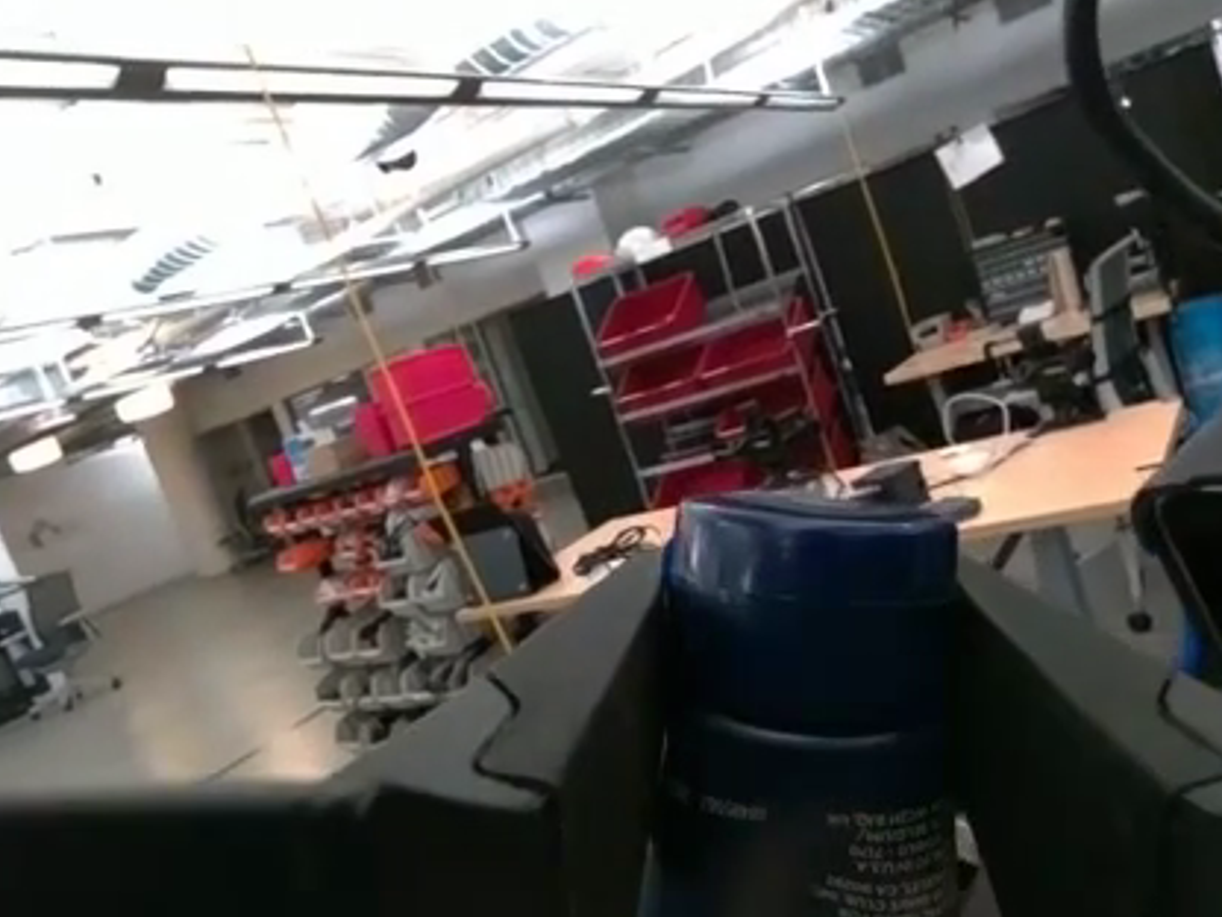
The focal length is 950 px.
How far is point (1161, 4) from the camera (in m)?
4.388
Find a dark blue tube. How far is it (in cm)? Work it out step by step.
Pixel: (809, 815)
Edges: (671, 728), (944, 728)
Apparent size = 944 - 671 = 273 px
Physical size: about 2.7 cm
Depth = focal length * physical size / apparent size = 950 * 2.7 / 273 = 9.4 cm
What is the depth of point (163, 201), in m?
4.490
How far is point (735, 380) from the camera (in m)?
4.941
